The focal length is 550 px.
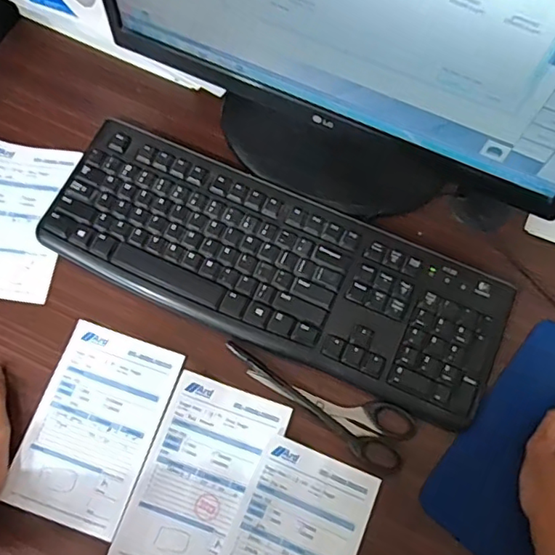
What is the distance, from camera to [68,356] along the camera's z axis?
495 mm

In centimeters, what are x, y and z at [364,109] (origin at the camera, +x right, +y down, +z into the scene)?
(7.4, -14.3, 46.5)

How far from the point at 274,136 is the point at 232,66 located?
0.097 meters

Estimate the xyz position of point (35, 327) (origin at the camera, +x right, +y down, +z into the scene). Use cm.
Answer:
(-22.7, 4.7, 51.3)

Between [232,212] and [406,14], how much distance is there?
23.8cm

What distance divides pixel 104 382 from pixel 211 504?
144 millimetres

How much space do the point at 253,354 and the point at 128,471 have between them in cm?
14.7

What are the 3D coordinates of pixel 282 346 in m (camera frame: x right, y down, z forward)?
(0.005, 0.063, 0.497)

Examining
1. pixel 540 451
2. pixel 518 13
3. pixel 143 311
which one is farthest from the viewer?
pixel 143 311

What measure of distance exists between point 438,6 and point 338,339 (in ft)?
0.903

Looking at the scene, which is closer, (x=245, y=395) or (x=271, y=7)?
(x=271, y=7)

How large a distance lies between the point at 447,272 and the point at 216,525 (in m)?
0.307

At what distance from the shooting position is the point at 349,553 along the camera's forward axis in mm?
450

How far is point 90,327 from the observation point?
50.7 centimetres

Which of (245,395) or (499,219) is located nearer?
(245,395)

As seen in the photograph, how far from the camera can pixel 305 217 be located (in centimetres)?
53.3

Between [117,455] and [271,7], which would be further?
[117,455]

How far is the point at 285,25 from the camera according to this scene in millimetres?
422

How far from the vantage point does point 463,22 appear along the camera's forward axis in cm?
35.3

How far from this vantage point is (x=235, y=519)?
0.454 meters

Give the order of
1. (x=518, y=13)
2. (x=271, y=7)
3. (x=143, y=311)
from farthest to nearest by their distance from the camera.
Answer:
(x=143, y=311), (x=271, y=7), (x=518, y=13)

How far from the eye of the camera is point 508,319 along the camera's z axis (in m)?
0.520

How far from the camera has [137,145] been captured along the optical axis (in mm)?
555
